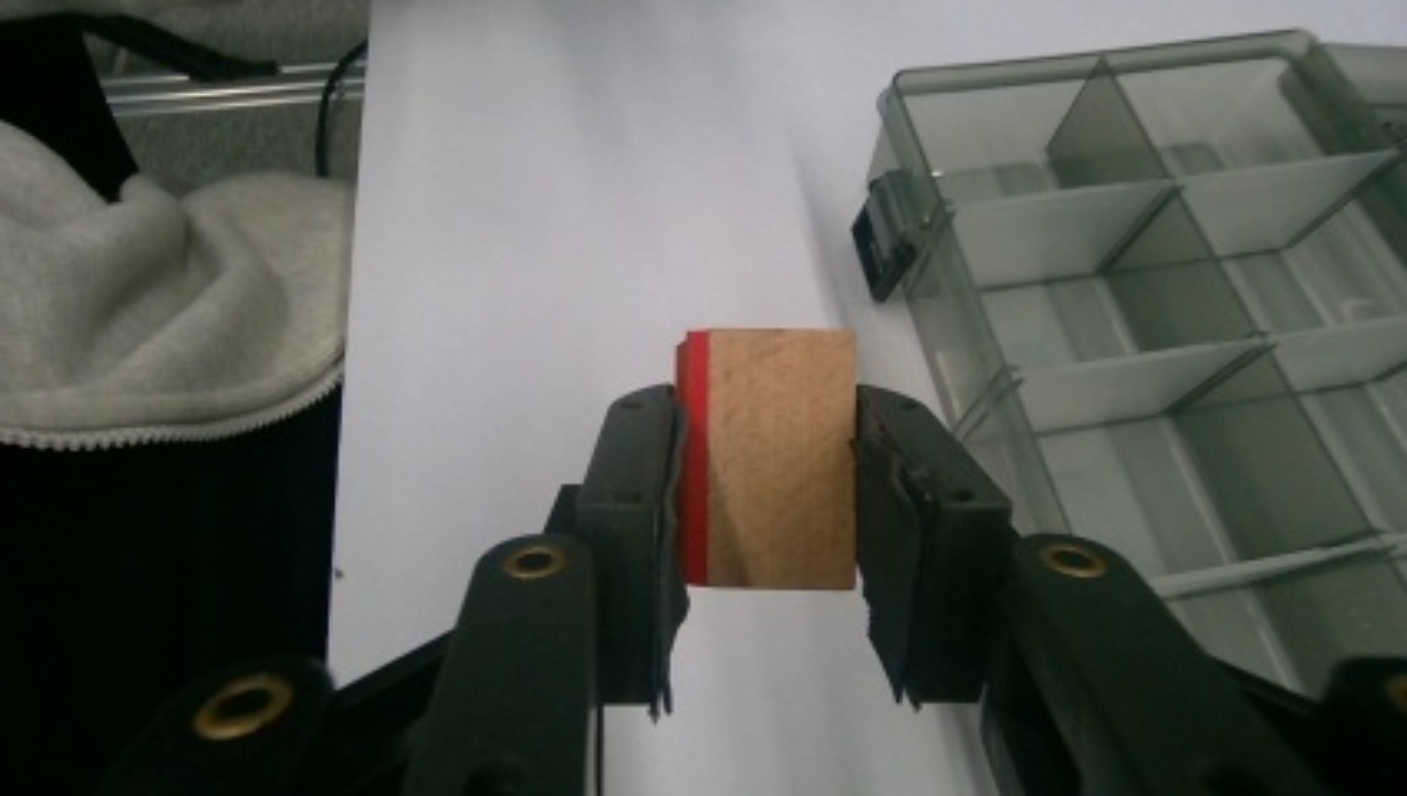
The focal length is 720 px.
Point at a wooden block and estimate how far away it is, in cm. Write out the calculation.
Position in the image: (764, 376)
Edges: (766, 330), (766, 585)
Size in the image = 585 - 330 = 255 px
Actual size: about 3.0 cm
Distance from the camera = focal length * actual size / size in the image = 720 * 3.0 / 255 = 8.5 cm
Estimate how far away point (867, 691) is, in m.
0.171
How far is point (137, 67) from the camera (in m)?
1.164
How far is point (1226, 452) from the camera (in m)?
0.183
